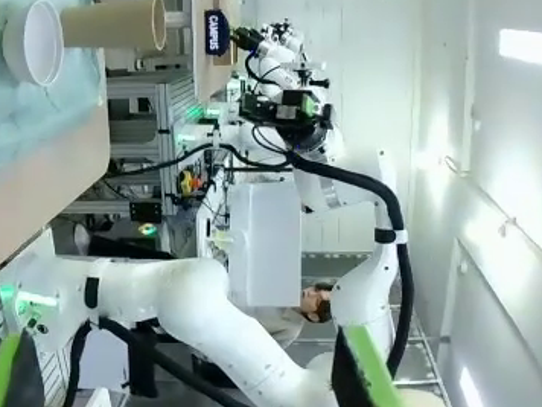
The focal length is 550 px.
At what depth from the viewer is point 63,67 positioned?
2.686ft

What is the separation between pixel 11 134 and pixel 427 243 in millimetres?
4645

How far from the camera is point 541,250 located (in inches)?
112.66

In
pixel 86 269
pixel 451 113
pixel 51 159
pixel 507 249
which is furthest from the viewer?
pixel 451 113

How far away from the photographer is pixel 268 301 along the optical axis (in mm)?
2550

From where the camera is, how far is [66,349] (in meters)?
1.103

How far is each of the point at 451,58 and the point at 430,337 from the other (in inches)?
94.38

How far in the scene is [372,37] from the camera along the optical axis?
5128 millimetres

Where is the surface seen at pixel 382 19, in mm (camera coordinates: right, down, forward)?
(1100, -1760, 5064)

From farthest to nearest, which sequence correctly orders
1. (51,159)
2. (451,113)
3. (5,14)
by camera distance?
(451,113) > (51,159) > (5,14)

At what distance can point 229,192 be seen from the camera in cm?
270.9

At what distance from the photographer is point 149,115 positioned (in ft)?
9.746

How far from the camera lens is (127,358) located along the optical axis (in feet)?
7.922

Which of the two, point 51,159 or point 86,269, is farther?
point 86,269

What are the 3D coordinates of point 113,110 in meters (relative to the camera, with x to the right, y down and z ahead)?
(-0.899, -0.531, 3.045)

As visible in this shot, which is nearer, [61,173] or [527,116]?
[61,173]

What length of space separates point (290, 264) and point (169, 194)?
65.3 cm

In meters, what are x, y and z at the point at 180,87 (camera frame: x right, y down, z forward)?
(-0.416, -0.536, 2.497)

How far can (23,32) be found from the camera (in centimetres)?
59.1

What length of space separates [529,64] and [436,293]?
2.279m

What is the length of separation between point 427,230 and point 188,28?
11.252 feet

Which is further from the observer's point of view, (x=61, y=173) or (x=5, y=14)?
(x=61, y=173)

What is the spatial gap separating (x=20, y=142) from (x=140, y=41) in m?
0.251
